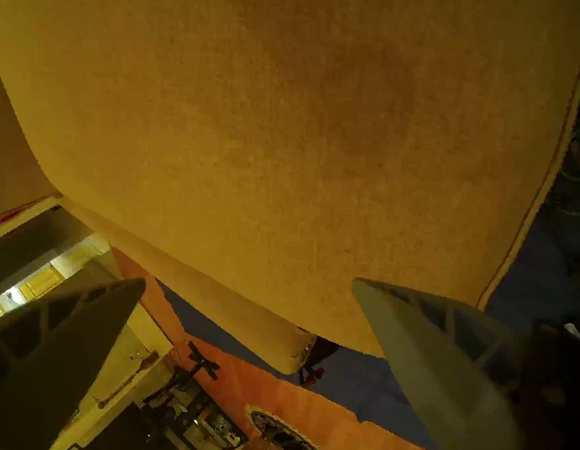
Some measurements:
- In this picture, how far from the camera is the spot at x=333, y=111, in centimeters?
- 15.9 centimeters
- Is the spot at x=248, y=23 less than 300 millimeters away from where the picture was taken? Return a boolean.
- true
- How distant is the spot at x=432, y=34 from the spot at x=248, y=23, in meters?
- 0.087 meters
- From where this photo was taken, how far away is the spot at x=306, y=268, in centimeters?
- 24.3 centimeters
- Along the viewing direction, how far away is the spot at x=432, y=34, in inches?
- 4.8 inches
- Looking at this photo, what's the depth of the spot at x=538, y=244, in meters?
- 0.796 meters
